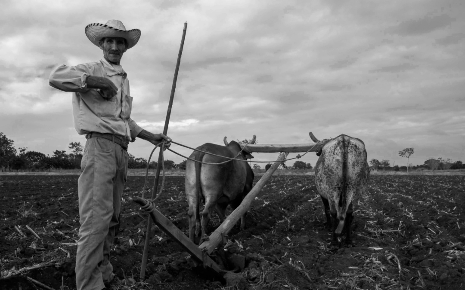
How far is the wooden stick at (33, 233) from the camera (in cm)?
542.6
